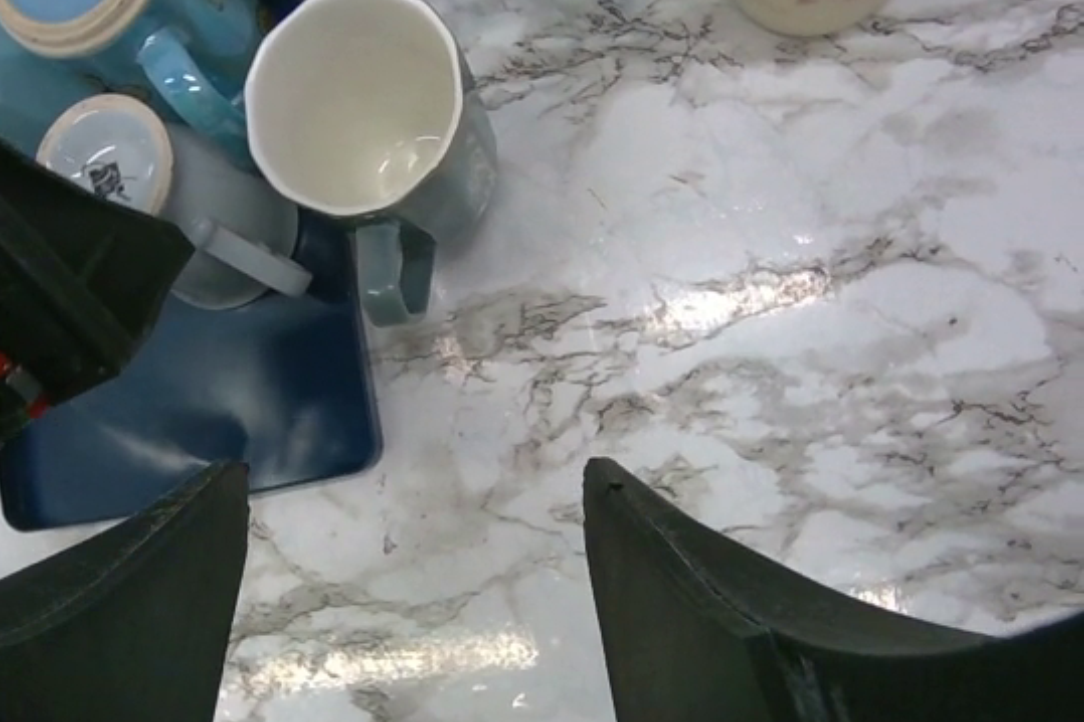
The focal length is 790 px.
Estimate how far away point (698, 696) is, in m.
0.081
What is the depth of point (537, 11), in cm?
37.9
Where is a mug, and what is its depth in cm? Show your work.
Location: (111, 147)
Endpoints: (59, 120), (295, 294)
Span in the image = √((295 − 59)² + (294 − 120)²) = 293 px
Physical span ≈ 12.1 cm
Depth = focal length × physical span / span in the image = 790 × 12.1 / 293 = 32.6 cm
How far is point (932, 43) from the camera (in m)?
0.337
